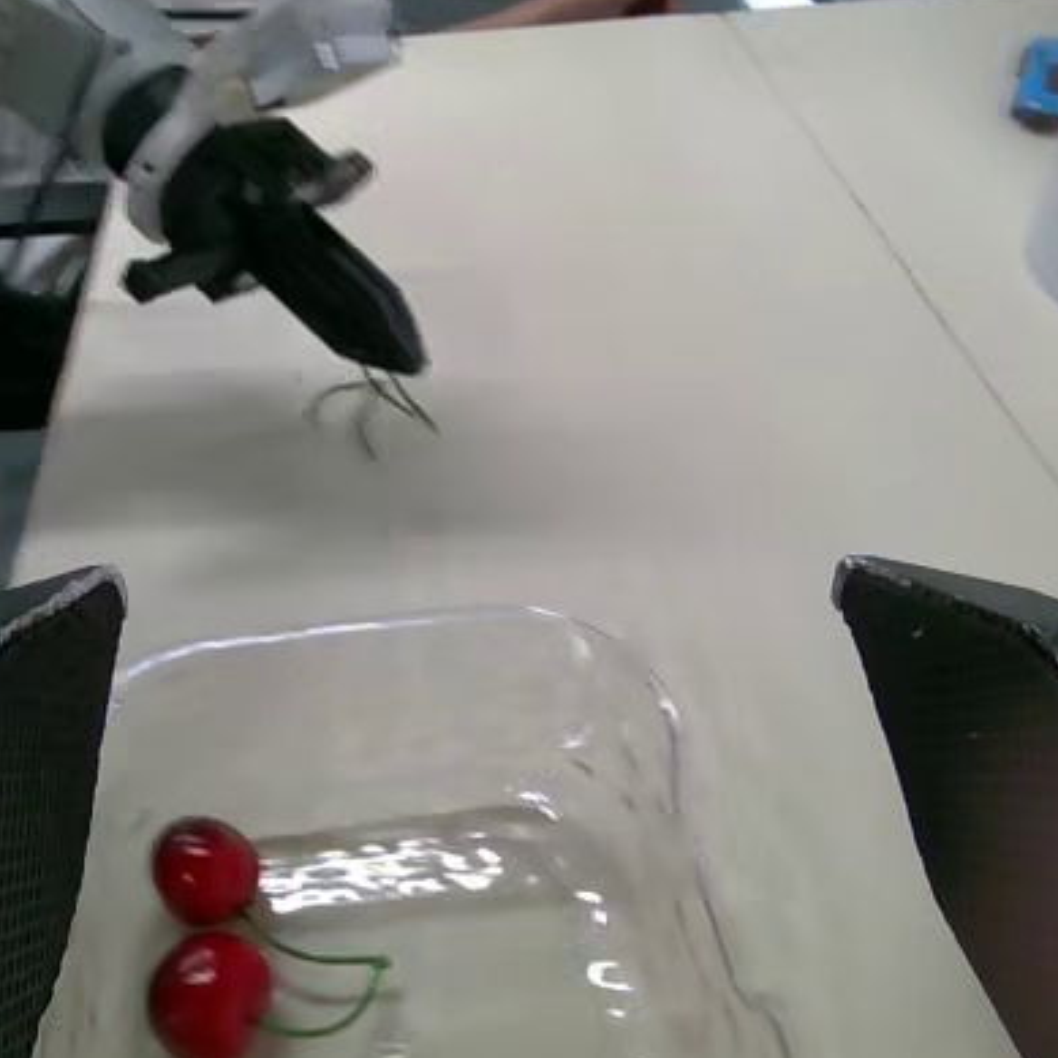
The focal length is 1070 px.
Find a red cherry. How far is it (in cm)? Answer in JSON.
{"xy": [210, 991], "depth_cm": 25.5}
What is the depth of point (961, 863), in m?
0.081
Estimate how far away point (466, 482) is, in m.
0.405
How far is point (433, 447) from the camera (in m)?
0.420
